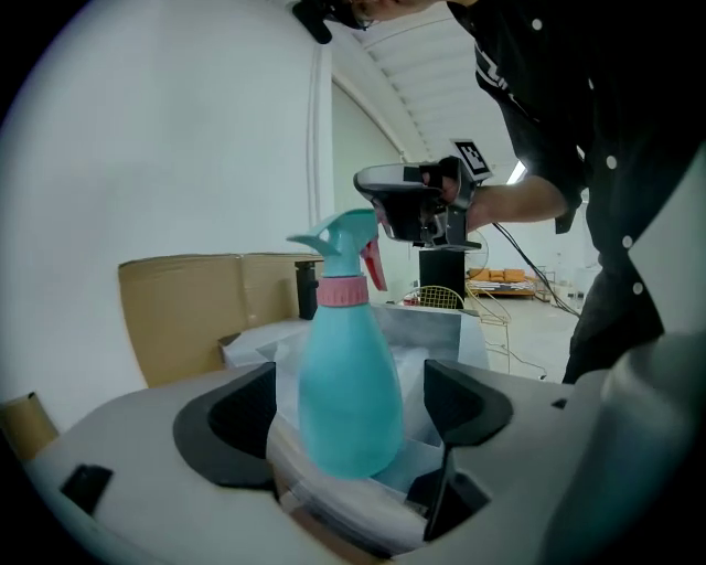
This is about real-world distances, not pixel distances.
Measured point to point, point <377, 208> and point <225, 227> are 41 centimetres apart.
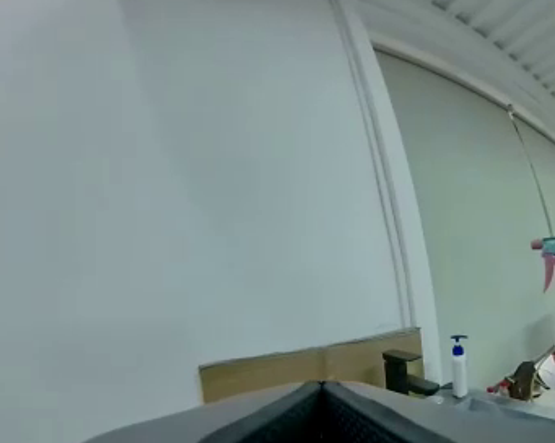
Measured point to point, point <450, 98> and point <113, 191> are 194 centimetres apart.
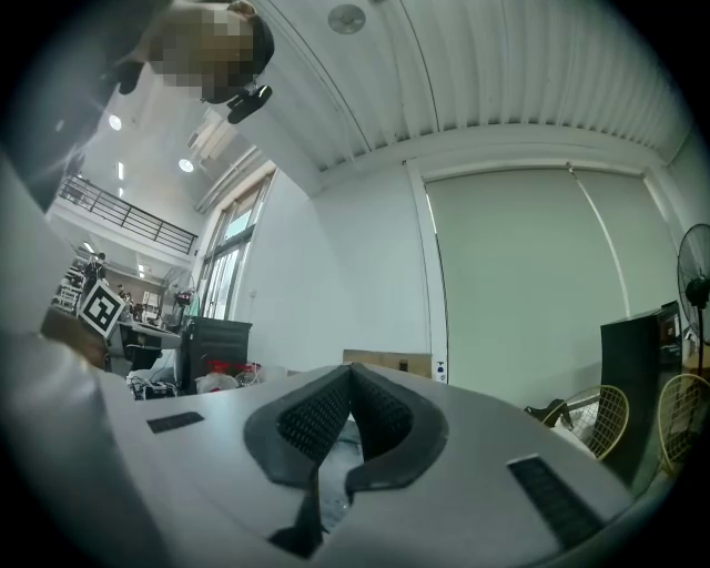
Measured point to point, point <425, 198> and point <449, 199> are 32 centimetres apart.
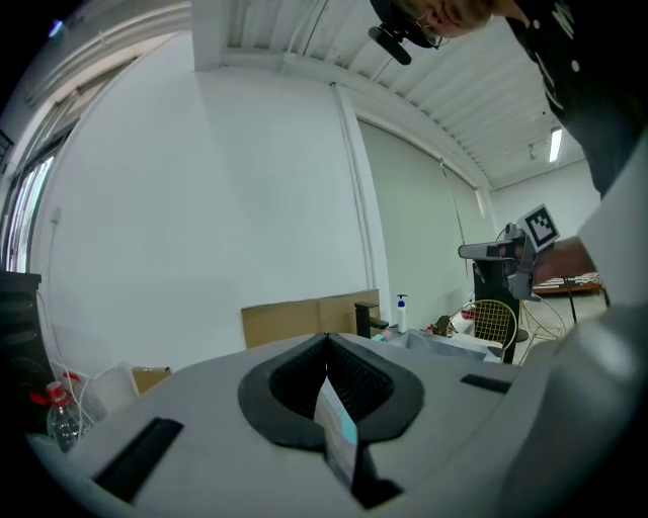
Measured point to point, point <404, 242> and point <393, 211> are 26 centimetres apart.
